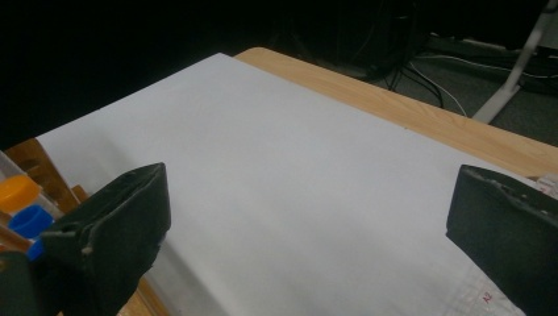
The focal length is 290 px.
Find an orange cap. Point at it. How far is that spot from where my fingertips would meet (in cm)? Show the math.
Where the fingertips would meet: at (301, 174), depth ≈ 11.2 cm
Orange cap: at (20, 190), depth ≈ 16.5 cm
Ahead = object depth - fingertip depth = 16.5 - 11.2 = 5.3 cm
Right of the fingertips ≈ -15.9 cm
Down from the fingertips ≈ 1.3 cm
Straight-line distance = sqrt(ahead^2 + right^2 + down^2) = sqrt(5.3^2 + (-15.9)^2 + 1.3^2) = 16.8 cm
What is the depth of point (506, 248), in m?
0.068
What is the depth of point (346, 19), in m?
1.409
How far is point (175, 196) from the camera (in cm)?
31.7
